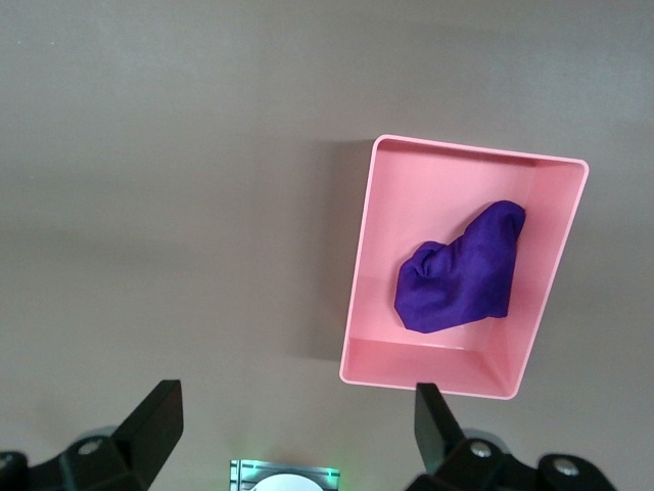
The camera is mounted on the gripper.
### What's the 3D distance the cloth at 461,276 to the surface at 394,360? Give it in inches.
around 6 in

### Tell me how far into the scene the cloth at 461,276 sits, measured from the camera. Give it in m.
around 0.54 m

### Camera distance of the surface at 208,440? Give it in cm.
around 69 cm

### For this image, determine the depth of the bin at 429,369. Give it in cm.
around 57 cm

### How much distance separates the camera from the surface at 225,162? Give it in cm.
around 53 cm

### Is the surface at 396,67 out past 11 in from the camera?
yes

